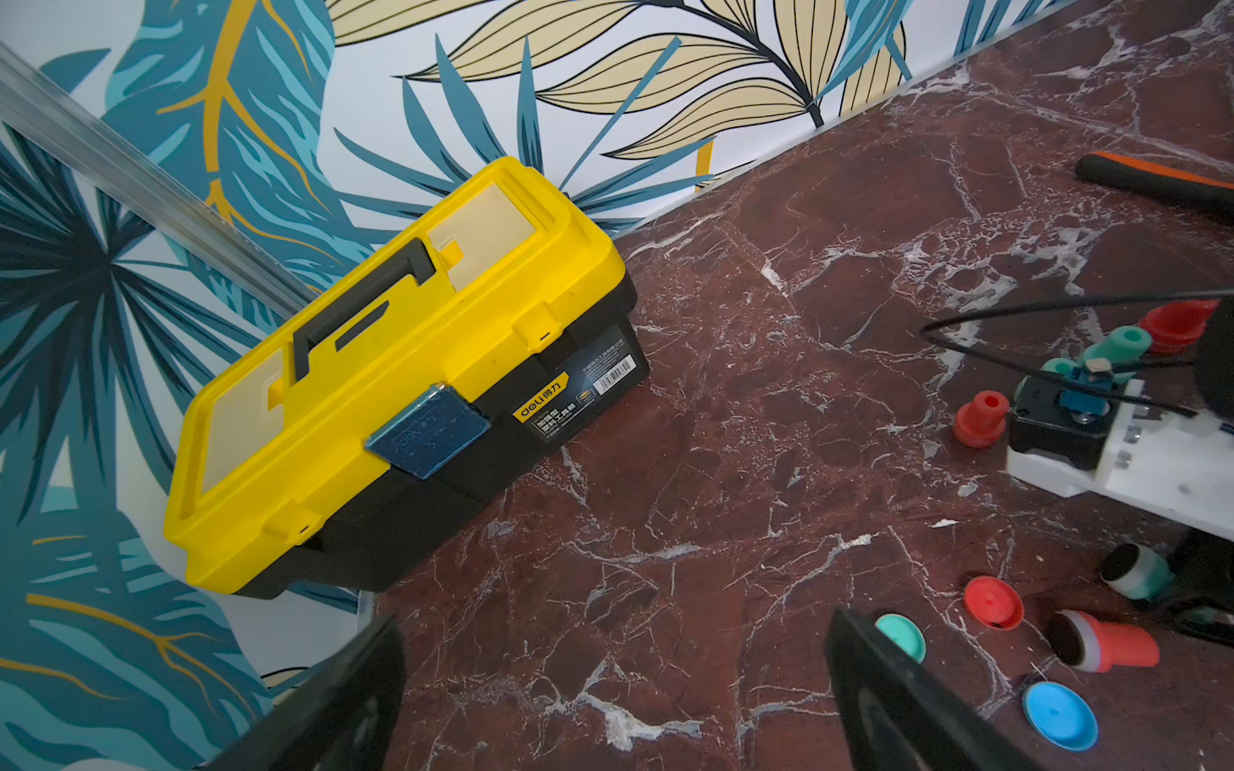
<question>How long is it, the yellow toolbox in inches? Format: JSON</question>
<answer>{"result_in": 13.9}</answer>
